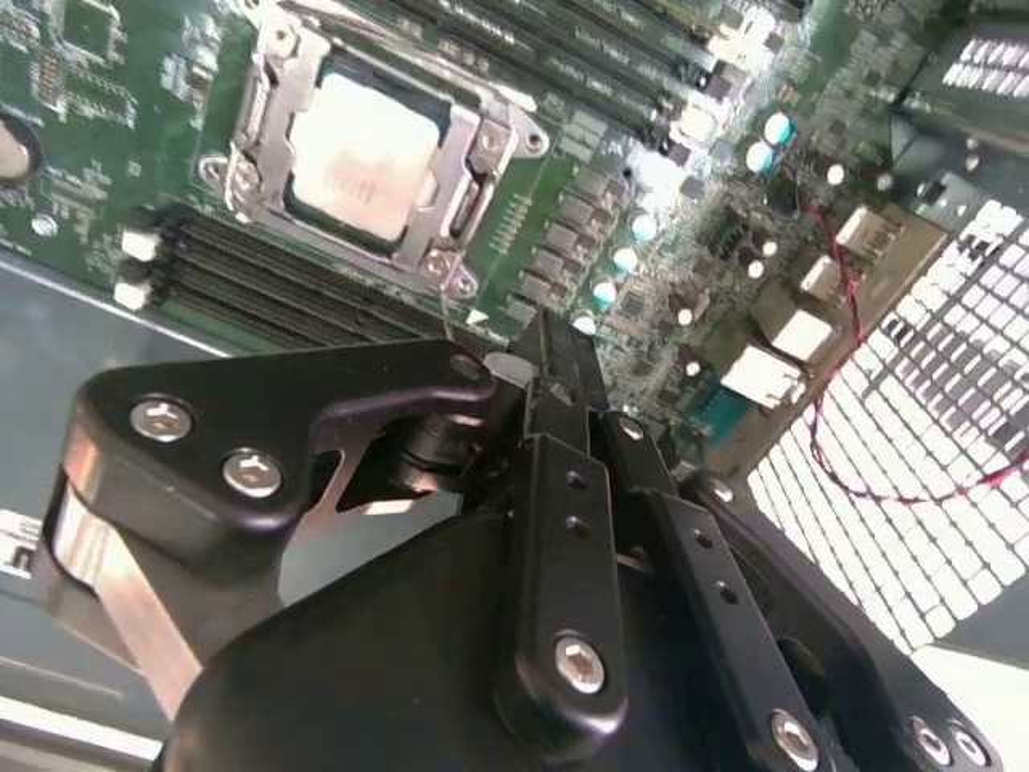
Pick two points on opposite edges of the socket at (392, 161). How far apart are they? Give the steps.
Actual span ≈ 8.4 cm
Opposite edges: (246, 92), (488, 207)
Span in the image = √((488 − 246)² + (207 − 92)²) = 268 px
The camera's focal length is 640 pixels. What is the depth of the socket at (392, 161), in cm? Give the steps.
Depth = focal length × actual span / span in the image = 640 × 8.4 / 268 = 20.1 cm
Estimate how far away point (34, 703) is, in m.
0.127
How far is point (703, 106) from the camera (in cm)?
18.4
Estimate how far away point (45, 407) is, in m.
0.193
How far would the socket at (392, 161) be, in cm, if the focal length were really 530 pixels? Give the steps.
Depth = focal length × actual span / span in the image = 530 × 8.4 / 268 = 16.6 cm
